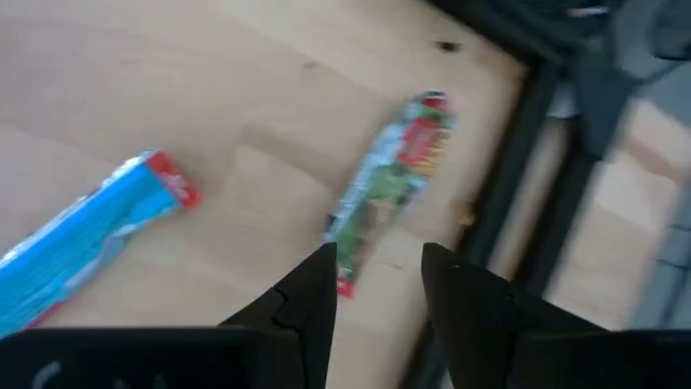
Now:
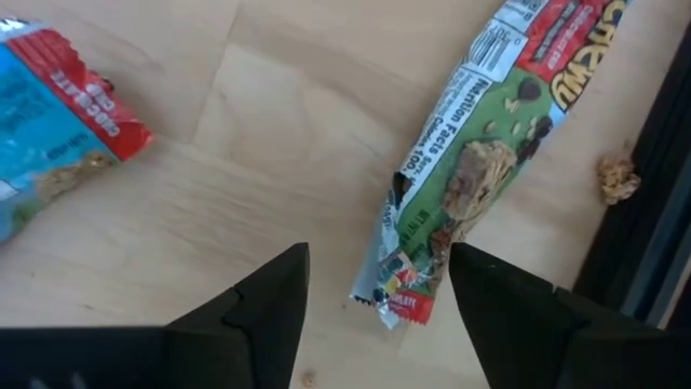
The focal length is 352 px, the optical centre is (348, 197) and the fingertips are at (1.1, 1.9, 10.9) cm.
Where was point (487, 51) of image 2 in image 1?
[380, 147]
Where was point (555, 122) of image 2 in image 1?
[417, 186]
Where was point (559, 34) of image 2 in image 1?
[418, 140]
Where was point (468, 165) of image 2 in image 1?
[369, 211]
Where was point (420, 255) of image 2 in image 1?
[343, 259]
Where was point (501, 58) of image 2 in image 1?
[387, 152]
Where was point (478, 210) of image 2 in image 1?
[376, 234]
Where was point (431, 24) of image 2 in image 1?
[350, 130]
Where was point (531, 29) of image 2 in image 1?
[403, 138]
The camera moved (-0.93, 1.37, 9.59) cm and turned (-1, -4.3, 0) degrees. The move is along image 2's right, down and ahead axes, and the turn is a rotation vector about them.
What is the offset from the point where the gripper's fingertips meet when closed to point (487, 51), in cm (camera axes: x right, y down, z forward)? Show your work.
Match in image 1: (380, 147)
Lens distortion: small
Corrected for the turn = (380, 147) rotated by (1, 4.3, 0) degrees = (407, 140)
Shift in y = 140 - 51 = 89 px
Pixels from centre = 140 - 197 = -57 px
Depth = (focal length · move down - pixels from centre · move ahead) / shift = (352 · 1.37 - (-57) · 9.59) / 89 = (482.24 - (-546.63)) / 89 = 1028.87 / 89 = 11.6 cm
Right of the camera = (x - centre x) · depth / focal length = (487 - 348) · 11.6 / 352 = 4.6 cm
Down from the camera = (y - centre y) · depth / focal length = (51 - 197) · 11.6 / 352 = -4.8 cm
From the fingertips = (right, down, depth) - fingertips = (4.6, -4.8, 11.6) - (1.1, 1.9, 10.9) = (3.5, -6.7, 0.7) cm
Between the fingers? no
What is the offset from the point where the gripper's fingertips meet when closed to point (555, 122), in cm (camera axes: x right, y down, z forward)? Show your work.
Match in image 1: (417, 186)
Lens distortion: small
Corrected for the turn = (417, 186) rotated by (1, 4.3, 0) degrees = (445, 180)
Shift in x = 445 - 555 = -110 px
Pixels from centre = 445 - 348 = 97 px
Depth = (focal length · move right - pixels from centre · move ahead) / shift = (352 · (-0.93) - 97 · 9.59) / (-110) = (-327.36 - 930.23) / (-110) = -1257.59 / (-110) = 11.4 cm
Right of the camera = (x - centre x) · depth / focal length = (555 - 348) · 11.4 / 352 = 6.7 cm
Down from the camera = (y - centre y) · depth / focal length = (122 - 197) · 11.4 / 352 = -2.4 cm
From the fingertips = (right, down, depth) - fingertips = (6.7, -2.4, 11.4) - (1.1, 1.9, 10.9) = (5.6, -4.3, 0.5) cm
Between the fingers? no
